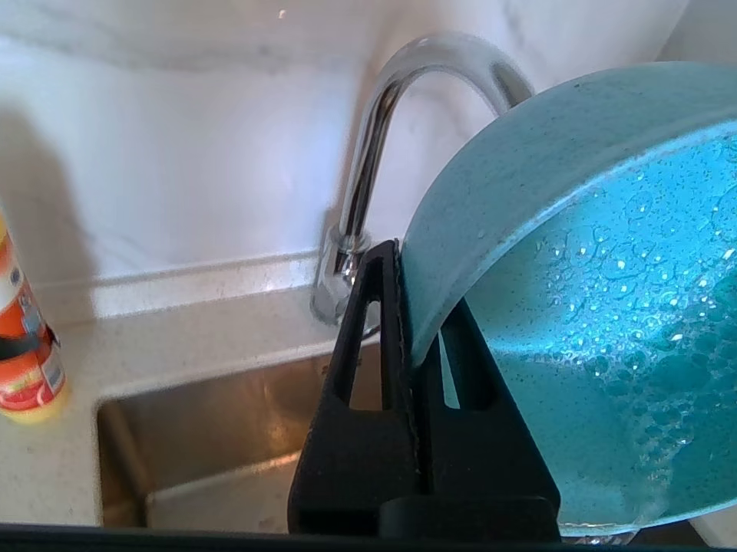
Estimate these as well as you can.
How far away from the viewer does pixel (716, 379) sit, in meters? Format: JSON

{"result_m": 0.173}

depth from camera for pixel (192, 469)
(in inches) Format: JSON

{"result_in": 22.6}

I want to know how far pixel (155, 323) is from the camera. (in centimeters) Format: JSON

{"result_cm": 51.1}

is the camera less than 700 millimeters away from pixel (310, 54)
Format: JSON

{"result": true}

